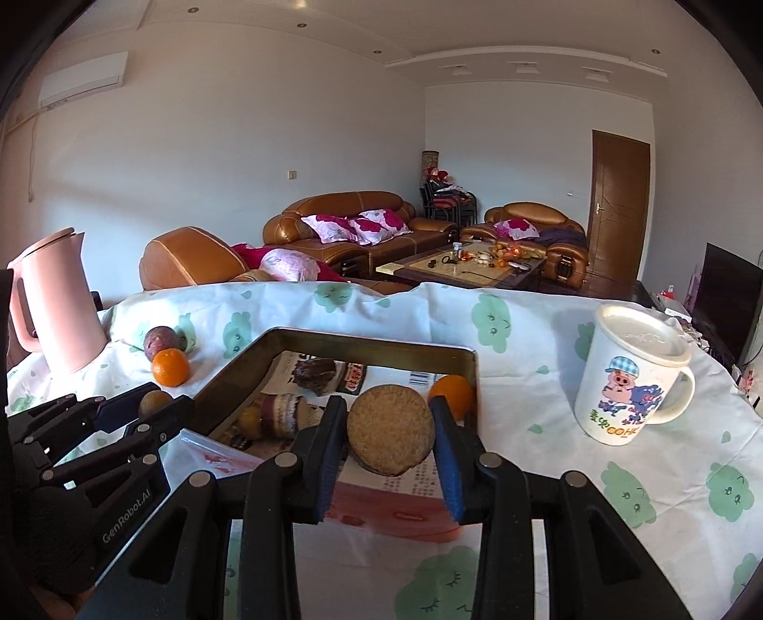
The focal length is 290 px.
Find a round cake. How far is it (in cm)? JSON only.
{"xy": [390, 422], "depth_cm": 10.1}
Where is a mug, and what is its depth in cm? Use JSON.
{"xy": [626, 354], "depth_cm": 15.4}
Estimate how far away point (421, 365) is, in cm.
26.6
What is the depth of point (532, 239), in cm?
298.5
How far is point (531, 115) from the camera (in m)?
2.935
